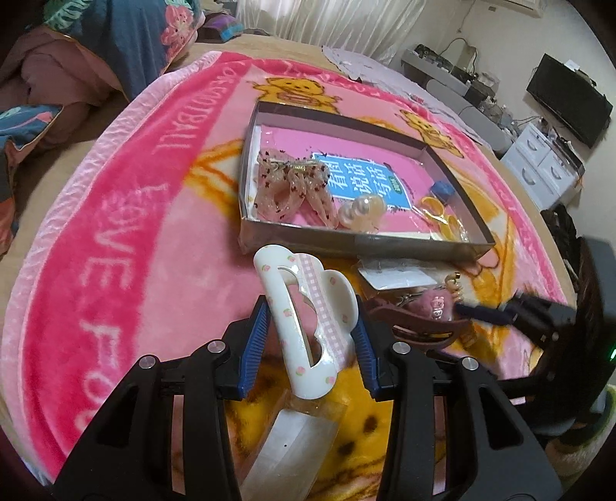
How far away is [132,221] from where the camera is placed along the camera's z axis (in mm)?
168

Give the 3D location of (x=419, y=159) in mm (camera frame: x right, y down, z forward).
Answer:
(207, -158, 381)

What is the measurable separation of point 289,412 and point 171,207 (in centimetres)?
18.7

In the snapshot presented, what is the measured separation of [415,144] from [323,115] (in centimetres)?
17.6

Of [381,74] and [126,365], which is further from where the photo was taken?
[381,74]

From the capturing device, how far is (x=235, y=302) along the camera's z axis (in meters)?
0.156

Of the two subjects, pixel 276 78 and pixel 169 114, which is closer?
pixel 169 114

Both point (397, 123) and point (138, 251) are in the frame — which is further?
point (397, 123)

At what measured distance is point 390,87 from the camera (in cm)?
69.6

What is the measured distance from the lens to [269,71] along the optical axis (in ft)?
1.565

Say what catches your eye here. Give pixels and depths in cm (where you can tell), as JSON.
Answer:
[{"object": "sheer pink bow", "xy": [287, 185], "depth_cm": 19.6}, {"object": "white card", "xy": [396, 275], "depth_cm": 19.4}, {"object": "clear packet", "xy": [292, 443]}, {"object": "shallow box", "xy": [404, 241], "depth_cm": 18.6}, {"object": "pearl clip", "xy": [364, 212], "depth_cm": 19.2}, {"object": "pink cartoon blanket", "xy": [115, 250], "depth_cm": 14.7}]

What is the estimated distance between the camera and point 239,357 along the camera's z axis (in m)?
0.073

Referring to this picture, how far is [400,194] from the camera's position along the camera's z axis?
0.941 ft

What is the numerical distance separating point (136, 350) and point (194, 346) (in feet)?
0.138

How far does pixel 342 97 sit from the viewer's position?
0.485m

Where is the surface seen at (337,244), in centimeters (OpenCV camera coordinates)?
(2.3, -0.1, 18.1)

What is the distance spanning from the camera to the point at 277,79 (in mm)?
452

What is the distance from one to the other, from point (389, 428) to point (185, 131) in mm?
381
